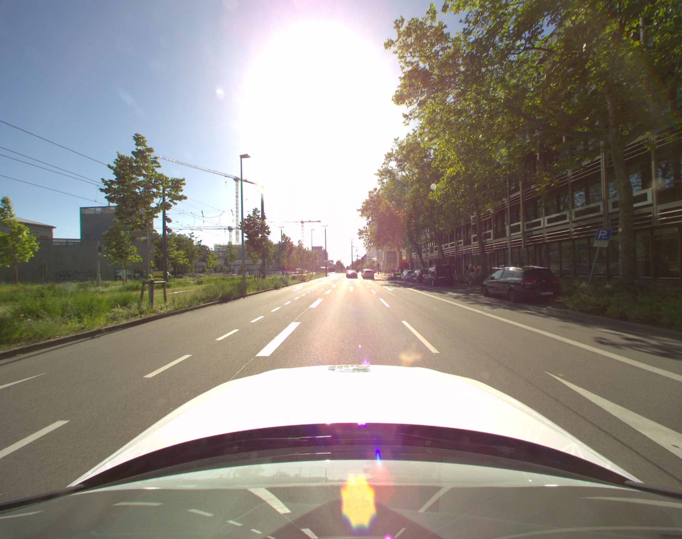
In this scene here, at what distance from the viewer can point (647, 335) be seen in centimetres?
567

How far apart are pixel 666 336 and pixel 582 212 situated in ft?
58.1

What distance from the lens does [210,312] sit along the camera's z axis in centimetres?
896

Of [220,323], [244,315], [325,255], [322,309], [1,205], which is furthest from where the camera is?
[325,255]

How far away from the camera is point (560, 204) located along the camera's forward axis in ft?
68.8

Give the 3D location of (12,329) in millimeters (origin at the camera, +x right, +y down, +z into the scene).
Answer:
(-6870, 1259, 5259)

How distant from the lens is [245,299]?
42.1 ft

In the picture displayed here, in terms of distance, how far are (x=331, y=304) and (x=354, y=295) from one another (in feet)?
11.7

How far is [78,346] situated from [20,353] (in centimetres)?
71

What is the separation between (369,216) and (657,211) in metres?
32.5

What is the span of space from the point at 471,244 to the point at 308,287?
2352cm

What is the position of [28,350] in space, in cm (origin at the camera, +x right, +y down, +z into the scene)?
(-585, 149, 470)

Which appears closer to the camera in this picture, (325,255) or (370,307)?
(370,307)

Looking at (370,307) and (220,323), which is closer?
(220,323)

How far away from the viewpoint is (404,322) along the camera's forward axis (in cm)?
724

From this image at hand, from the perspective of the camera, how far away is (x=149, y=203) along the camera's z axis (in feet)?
27.6

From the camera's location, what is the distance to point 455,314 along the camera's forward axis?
8.30 meters

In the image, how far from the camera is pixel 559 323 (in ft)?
23.3

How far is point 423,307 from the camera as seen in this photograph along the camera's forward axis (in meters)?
9.99

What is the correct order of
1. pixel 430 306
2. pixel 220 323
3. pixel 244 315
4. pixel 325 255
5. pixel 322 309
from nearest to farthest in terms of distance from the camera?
1. pixel 220 323
2. pixel 244 315
3. pixel 322 309
4. pixel 430 306
5. pixel 325 255

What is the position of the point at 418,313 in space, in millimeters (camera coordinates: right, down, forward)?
(2441, 1513, 8569)

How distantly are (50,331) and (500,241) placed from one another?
31.9 m

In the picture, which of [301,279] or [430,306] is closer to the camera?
[430,306]
